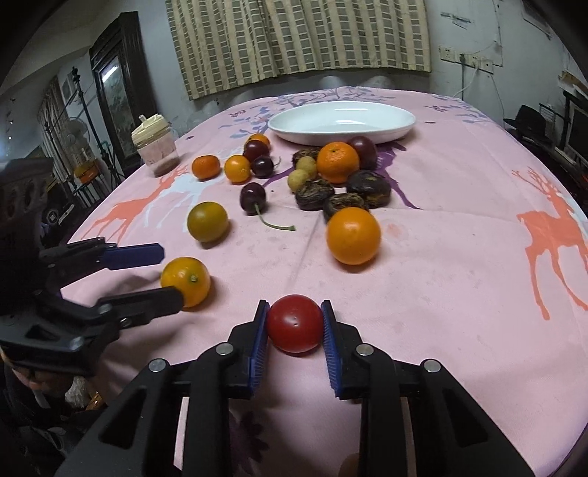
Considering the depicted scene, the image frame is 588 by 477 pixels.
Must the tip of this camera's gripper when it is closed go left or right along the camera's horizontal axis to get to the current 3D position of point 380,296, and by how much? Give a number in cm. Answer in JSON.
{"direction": "right", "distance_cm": 5.1}

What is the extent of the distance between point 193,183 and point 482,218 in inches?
14.46

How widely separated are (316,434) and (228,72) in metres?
1.51

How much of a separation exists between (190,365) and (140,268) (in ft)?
0.56

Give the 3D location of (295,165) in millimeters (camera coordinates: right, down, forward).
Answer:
(0, -104, 267)

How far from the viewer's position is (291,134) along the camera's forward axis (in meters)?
0.28

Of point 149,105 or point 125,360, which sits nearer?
point 125,360

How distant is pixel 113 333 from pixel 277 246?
5.17 inches

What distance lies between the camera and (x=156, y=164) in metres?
0.37

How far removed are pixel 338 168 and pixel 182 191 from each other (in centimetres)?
22.6

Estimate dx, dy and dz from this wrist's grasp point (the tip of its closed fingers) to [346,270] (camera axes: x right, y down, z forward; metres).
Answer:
(0.033, -0.023, 0.019)

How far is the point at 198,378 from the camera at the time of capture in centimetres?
6.0

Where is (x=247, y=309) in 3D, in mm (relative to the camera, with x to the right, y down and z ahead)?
(-31, 39, 140)

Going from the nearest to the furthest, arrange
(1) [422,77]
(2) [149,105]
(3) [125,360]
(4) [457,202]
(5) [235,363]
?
(5) [235,363]
(3) [125,360]
(4) [457,202]
(1) [422,77]
(2) [149,105]

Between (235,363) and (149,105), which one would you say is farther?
(149,105)

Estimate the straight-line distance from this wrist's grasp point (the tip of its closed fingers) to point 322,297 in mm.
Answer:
19

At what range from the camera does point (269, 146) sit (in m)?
0.33

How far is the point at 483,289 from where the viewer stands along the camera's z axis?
11.0 centimetres

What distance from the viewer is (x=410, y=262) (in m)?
0.14

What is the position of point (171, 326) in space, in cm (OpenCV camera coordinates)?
(-8.6, 5.3, 13.3)

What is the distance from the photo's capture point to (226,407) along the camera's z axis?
0.05m

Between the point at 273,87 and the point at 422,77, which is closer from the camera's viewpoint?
the point at 422,77

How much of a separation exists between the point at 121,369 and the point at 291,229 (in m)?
0.18

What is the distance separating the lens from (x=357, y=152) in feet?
0.75

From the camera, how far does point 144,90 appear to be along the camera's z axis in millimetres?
1049

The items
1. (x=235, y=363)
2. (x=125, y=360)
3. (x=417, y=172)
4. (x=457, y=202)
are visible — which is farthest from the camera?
(x=417, y=172)

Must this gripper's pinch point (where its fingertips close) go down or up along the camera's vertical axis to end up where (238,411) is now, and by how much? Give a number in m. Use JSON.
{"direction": "down", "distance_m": 0.040}
